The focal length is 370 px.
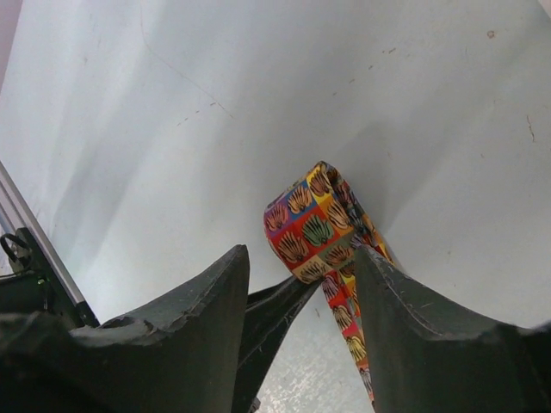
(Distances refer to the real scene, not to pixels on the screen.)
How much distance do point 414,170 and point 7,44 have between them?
2.047 ft

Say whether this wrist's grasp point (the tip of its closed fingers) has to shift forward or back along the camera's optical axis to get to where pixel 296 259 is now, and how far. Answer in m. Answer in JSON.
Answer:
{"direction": "forward", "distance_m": 0.078}

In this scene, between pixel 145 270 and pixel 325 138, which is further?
pixel 145 270

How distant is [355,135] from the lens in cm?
24.8

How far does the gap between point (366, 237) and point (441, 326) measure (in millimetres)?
176

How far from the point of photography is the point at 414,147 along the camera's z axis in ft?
0.74

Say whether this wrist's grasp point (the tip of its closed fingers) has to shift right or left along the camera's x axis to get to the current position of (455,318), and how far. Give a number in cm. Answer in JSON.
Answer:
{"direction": "right", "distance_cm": 2.6}

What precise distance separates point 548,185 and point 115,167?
38.9 centimetres

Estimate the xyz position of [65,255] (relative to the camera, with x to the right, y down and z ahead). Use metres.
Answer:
(-0.268, 0.063, 0.491)

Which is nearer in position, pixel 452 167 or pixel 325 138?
pixel 452 167

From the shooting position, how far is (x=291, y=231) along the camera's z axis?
23.4 cm

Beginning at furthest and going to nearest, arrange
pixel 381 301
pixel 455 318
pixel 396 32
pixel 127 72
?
pixel 127 72 → pixel 396 32 → pixel 381 301 → pixel 455 318

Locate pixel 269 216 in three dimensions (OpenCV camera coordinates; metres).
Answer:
(-0.004, 0.006, 0.237)

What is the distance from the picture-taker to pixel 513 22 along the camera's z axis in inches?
7.47

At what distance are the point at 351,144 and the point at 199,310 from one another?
7.49 inches

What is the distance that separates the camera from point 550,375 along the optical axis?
1.34 inches

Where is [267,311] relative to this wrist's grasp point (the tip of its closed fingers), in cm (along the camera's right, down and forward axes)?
(-1.4, 4.2, 6.5)

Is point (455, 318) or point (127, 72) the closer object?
point (455, 318)

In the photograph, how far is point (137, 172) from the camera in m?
0.39

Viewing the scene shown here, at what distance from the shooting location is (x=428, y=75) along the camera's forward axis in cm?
21.8

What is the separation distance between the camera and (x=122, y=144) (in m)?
0.40

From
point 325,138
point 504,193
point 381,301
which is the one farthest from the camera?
point 325,138

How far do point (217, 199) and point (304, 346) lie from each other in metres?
0.14

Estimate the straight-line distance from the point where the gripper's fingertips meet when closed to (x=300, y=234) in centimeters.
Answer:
7.6

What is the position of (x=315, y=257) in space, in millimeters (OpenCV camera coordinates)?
(25, 31, 224)

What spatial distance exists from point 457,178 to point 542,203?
4.6 cm

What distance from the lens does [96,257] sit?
1.465ft
